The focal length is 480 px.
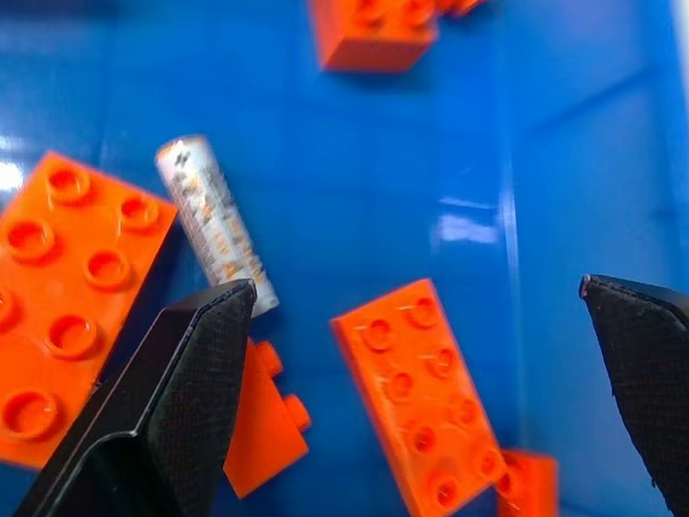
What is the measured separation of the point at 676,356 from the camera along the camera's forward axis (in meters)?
0.073

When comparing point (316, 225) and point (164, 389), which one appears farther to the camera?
point (316, 225)

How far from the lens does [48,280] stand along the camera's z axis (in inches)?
3.63

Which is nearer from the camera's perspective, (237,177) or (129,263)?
(129,263)

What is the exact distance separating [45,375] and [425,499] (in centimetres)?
9.0

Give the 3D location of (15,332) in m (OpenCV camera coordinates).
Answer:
(-0.061, 0.014, 0.087)

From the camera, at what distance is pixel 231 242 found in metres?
0.116

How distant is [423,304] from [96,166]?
91 millimetres

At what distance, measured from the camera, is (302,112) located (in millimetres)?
142

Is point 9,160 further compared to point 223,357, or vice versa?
point 9,160

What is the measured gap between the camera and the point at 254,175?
0.133 metres

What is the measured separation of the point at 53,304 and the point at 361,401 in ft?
0.252

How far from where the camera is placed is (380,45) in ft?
0.467

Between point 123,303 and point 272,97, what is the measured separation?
0.244 ft

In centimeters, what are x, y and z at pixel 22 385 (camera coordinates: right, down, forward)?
(-5.8, 2.3, 8.5)

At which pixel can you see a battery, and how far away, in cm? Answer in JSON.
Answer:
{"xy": [213, 222], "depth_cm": 11.5}

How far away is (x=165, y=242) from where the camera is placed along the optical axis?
0.390 ft

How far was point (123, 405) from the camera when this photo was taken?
0.060 meters
